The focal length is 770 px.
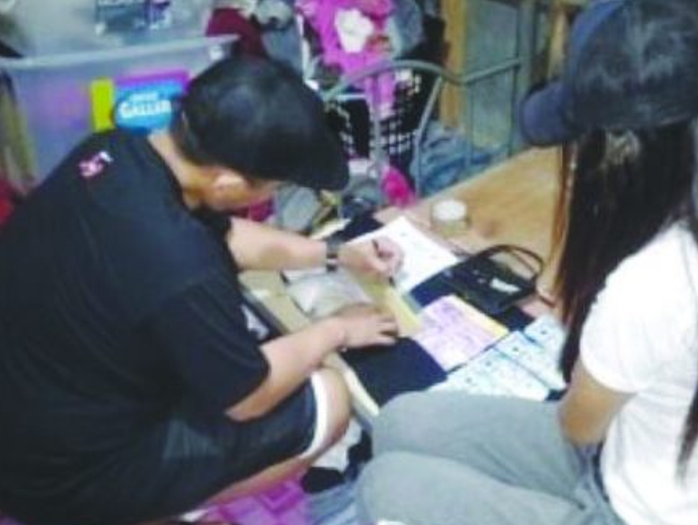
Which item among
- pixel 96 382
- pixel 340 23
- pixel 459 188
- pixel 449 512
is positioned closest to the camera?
pixel 449 512

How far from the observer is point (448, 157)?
8.37 feet

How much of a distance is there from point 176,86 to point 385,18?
2.19 ft

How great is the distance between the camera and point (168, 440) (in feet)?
4.36

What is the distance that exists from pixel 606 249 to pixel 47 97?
72.2 inches

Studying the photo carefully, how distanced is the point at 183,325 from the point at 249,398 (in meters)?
0.19

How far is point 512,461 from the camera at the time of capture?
117cm

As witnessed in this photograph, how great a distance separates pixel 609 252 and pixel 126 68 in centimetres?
178

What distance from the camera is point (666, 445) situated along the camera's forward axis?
0.90 meters

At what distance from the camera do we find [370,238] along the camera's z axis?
66.1 inches

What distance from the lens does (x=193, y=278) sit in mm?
1062

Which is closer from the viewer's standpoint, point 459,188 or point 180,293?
point 180,293

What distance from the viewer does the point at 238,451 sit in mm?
1383

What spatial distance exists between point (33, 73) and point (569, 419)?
1.82 meters

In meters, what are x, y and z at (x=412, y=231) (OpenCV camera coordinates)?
(0.14, -0.07, 1.71)

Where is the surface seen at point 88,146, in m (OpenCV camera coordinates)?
(-0.41, -0.18, 1.22)

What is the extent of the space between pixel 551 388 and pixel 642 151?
645 millimetres

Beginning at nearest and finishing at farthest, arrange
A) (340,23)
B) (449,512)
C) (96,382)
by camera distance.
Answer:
(449,512) < (96,382) < (340,23)

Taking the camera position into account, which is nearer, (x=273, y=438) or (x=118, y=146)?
(x=118, y=146)

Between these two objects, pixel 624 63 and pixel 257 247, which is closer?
pixel 624 63

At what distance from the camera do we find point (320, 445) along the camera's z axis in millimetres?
1488

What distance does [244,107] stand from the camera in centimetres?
107

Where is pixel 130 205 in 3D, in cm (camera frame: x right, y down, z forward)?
(-31, -8, 109)
